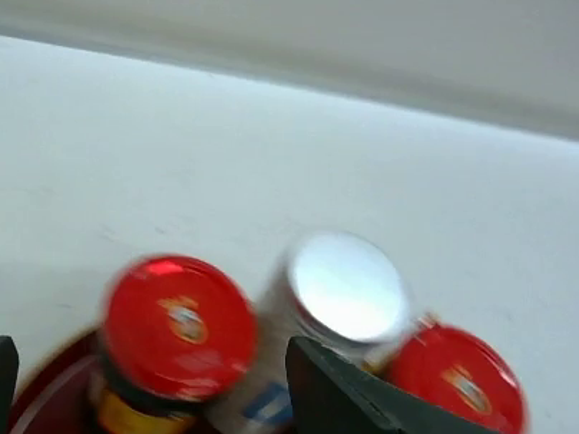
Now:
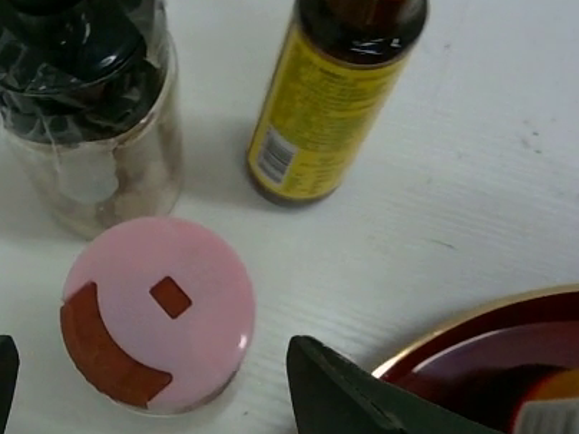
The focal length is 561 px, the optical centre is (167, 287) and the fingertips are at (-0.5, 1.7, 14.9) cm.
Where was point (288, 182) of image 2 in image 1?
out of view
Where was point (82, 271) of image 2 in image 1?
out of view
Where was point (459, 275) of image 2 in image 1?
[77, 323]
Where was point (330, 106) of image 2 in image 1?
out of view
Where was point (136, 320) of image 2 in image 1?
out of view
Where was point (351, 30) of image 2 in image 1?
out of view
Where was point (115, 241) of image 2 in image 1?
out of view
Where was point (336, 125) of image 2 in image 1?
out of view
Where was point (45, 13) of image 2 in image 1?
out of view
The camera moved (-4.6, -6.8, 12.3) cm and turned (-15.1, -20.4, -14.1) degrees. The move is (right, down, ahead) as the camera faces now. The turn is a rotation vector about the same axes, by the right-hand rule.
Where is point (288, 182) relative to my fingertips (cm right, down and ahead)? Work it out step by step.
In image 1: out of view, so can't triangulate
Estimated depth ≈ 22.3 cm
Right of the camera = (x − centre x) × depth ÷ focal length = (288 − 167) × 22.3 ÷ 561 = 4.8 cm
Down from the camera = (y − centre y) × depth ÷ focal length = (182 − 287) × 22.3 ÷ 561 = -4.2 cm
From the fingertips = (right, down, depth) − fingertips = (4.8, -4.2, 22.3) − (-0.5, 1.7, 14.9) = (5.3, -5.9, 7.4) cm
Between the fingers? no
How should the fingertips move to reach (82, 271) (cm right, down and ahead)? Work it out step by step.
In image 1: out of view, so can't triangulate
Estimated depth ≈ 13.4 cm
Right of the camera = (x − centre x) × depth ÷ focal length = (82 − 167) × 13.4 ÷ 561 = -2.0 cm
Down from the camera = (y − centre y) × depth ÷ focal length = (271 − 287) × 13.4 ÷ 561 = -0.4 cm
From the fingertips = (right, down, depth) − fingertips = (-2.0, -0.4, 13.4) − (-0.5, 1.7, 14.9) = (-1.5, -2.1, -1.5) cm
Between the fingers? no
